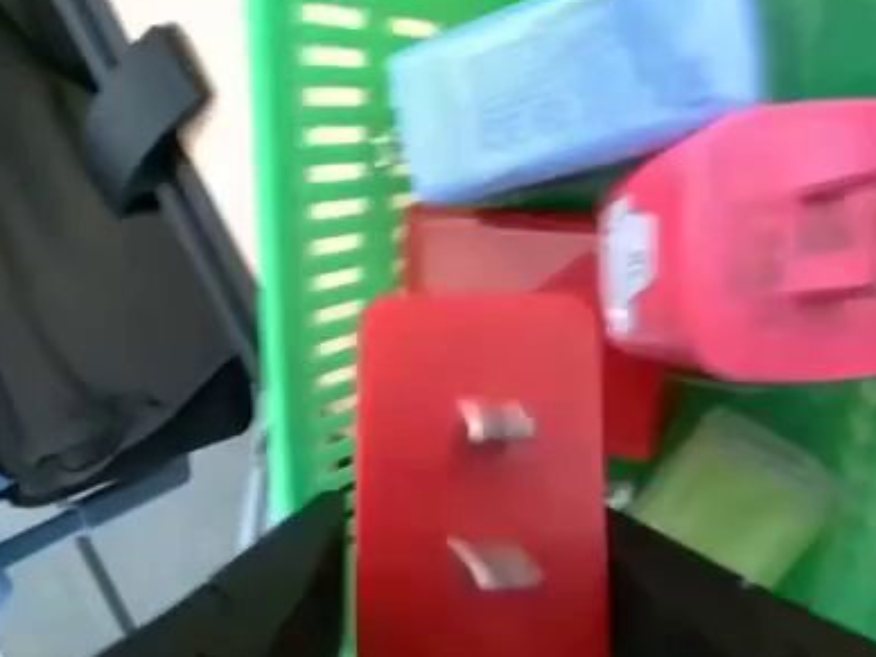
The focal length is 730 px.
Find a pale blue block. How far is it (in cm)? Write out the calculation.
Location: (567, 86)
Edge pixels: (399, 126), (756, 29)
Size in pixels = sqrt((756 - 399)**2 + (126 - 29)**2) = 370 px
Physical size ~ 5.7 cm
Depth = focal length * physical size / size in pixels = 730 * 5.7 / 370 = 11.2 cm
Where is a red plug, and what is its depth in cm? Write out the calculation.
Location: (793, 229)
Edge pixels: (777, 104), (777, 380)
Size in pixels = 380 - 104 = 276 px
Physical size ~ 3.4 cm
Depth = focal length * physical size / size in pixels = 730 * 3.4 / 276 = 9.0 cm
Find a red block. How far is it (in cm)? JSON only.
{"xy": [479, 493], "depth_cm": 8.3}
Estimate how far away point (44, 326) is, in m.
0.449
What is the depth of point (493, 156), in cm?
12.4
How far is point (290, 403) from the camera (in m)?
0.140
